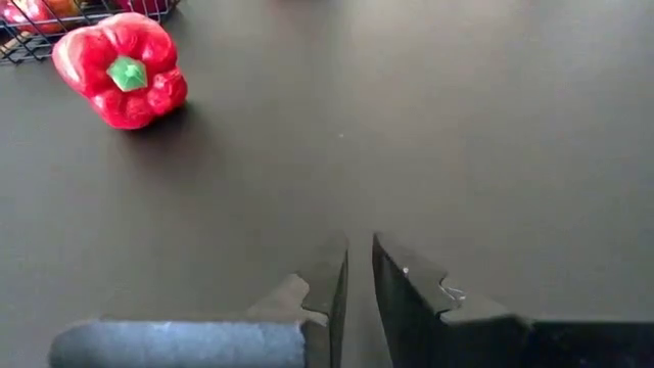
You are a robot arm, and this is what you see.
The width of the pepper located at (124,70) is 0.056 meters.
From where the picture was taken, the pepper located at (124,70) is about 0.176 meters away.
